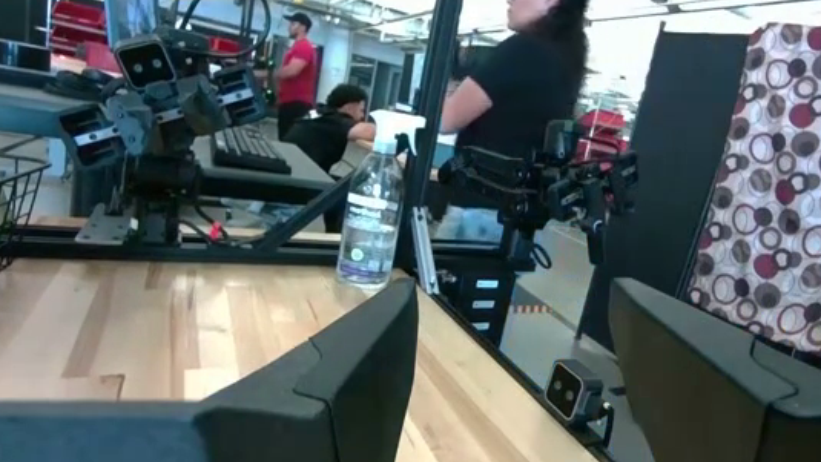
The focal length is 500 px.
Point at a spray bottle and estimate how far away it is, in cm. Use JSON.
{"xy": [369, 237], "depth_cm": 70.9}
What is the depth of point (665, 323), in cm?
8.2
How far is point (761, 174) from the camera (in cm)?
216.2
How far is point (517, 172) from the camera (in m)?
0.936
